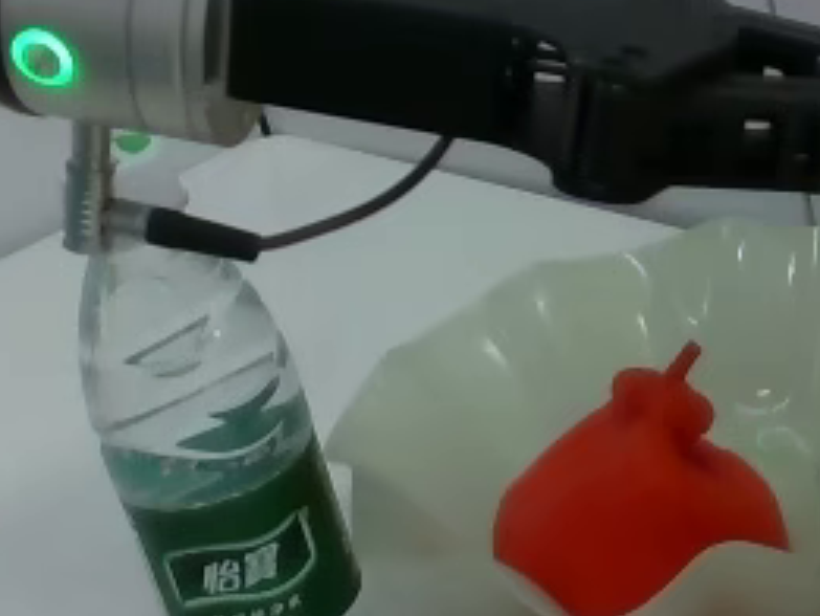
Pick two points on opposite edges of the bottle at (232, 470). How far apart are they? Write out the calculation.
True size ≈ 5.5 cm
Opposite edges: (127, 506), (315, 443)
Apparent size = √((315 - 127)² + (506 - 443)²) = 198 px
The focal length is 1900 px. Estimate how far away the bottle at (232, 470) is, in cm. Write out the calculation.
Distance = focal length · true size / apparent size = 1900 · 5.5 / 198 = 52.8 cm
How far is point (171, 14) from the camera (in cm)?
39.4
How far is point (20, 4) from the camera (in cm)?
40.0
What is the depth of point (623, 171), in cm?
37.9
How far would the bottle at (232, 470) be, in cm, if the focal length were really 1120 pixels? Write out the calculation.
Distance = focal length · true size / apparent size = 1120 · 5.5 / 198 = 31.1 cm
